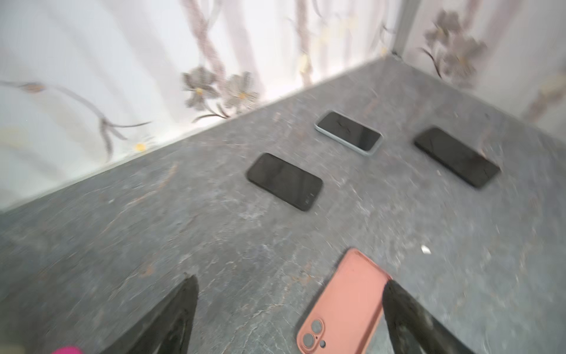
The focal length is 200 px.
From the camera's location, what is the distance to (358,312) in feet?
0.90

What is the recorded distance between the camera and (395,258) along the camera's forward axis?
0.31 metres

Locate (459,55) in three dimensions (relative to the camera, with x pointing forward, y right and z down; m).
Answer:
(0.590, 0.507, -0.335)

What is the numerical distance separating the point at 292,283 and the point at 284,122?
1.163 ft

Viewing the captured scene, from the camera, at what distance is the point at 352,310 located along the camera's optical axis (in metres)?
0.28

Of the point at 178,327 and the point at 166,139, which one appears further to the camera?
the point at 166,139

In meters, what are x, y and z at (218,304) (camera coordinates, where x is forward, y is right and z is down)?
(0.288, -0.104, 0.178)

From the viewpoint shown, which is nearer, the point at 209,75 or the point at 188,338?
the point at 188,338

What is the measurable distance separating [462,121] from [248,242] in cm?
56.1

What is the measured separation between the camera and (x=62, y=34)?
330 mm

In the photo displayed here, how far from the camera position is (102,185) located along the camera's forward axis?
42.8cm

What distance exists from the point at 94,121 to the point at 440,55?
3.147 ft

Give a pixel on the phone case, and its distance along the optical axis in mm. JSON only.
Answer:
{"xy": [342, 303], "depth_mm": 281}

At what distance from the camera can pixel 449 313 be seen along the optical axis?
26.7 cm

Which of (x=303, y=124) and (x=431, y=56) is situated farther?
(x=431, y=56)

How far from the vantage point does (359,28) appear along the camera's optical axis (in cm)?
61.9

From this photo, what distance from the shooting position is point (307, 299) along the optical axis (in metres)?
0.29

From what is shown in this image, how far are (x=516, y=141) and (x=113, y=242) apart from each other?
2.750 feet
